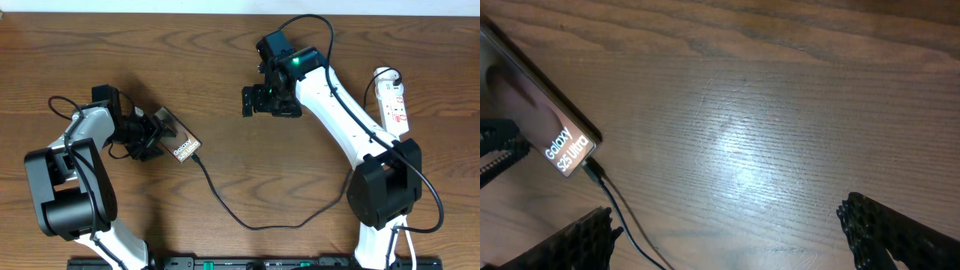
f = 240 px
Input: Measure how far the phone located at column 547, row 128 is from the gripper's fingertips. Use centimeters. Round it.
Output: 25 centimeters.
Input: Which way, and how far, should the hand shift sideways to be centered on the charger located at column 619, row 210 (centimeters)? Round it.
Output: Left by 12 centimeters.
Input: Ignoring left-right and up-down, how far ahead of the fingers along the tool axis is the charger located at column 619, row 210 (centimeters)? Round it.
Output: 15 centimeters.
